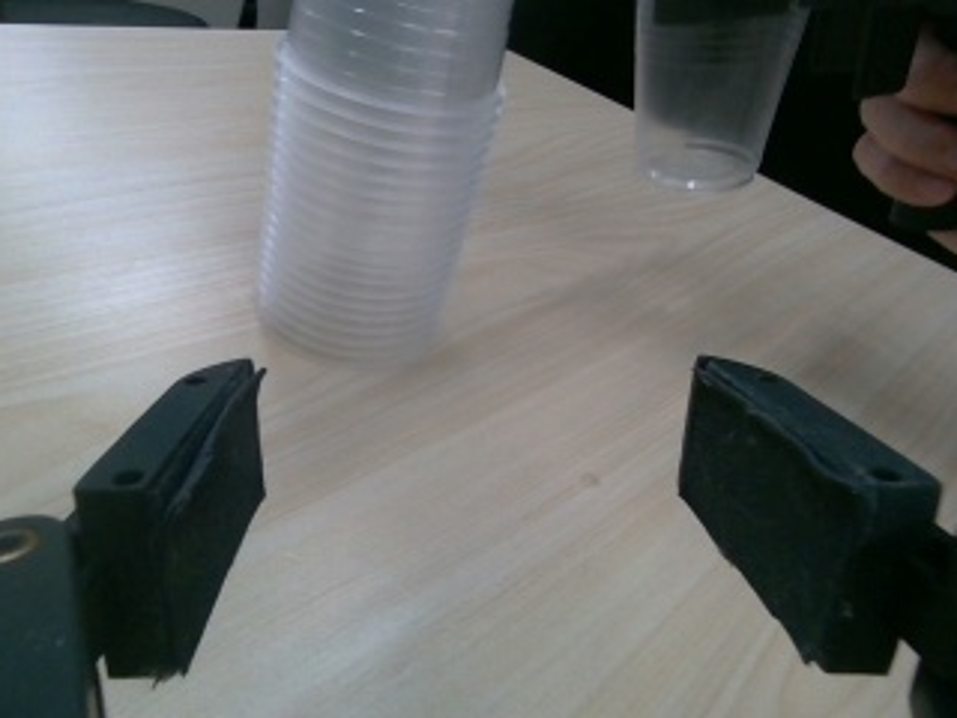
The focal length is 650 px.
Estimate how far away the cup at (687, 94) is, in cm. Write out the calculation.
Physical size ≈ 4.8 cm
Endpoints: (638, 93), (779, 97)
Size in the image = √((779 - 638)² + (97 - 93)²) = 141 px
Depth = focal length · physical size / size in the image = 650 · 4.8 / 141 = 22.1 cm
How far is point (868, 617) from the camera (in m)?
0.07
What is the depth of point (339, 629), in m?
0.16
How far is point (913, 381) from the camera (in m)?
0.31
